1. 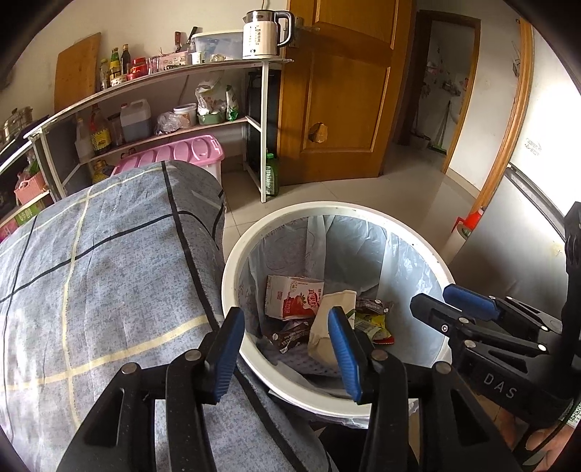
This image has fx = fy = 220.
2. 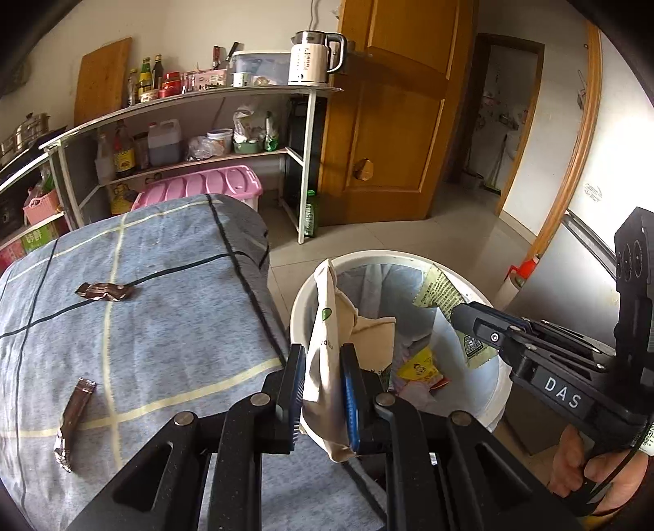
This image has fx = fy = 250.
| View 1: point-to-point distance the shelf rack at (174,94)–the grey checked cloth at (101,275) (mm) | 1220 |
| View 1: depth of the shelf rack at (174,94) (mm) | 877 |
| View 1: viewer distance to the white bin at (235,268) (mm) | 198 |
